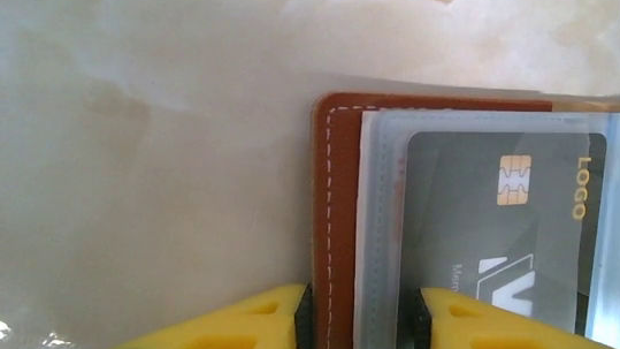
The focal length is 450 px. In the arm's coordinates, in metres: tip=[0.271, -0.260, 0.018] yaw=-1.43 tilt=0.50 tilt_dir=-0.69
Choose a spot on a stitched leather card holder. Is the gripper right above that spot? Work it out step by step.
Stitched leather card holder: at (336, 210)
Going straight down, the gripper lands at: (364, 308)
Gap right in the image ≈ -0.006 m
Gap up in the image ≈ 0.022 m
Image right, in the arm's axes = (cos(yaw), sin(yaw)) = (cos(-1.43), sin(-1.43)) = (0.140, -0.990)
Image up, in the arm's axes = (-sin(yaw), cos(yaw)) = (0.990, 0.140)
Move = gap right * image right + gap up * image up = -0.006 * (0.140, -0.990) + 0.022 * (0.990, 0.140) = (0.021, 0.009) m
Target = tip + move = (0.271, -0.260) + (0.021, 0.009) = (0.292, -0.251) m
Distance to move = sqrt(0.021^2 + 0.009^2) = 0.023 m
Lined up (within 0.02 m)? 0.023 >= 0.02, so no
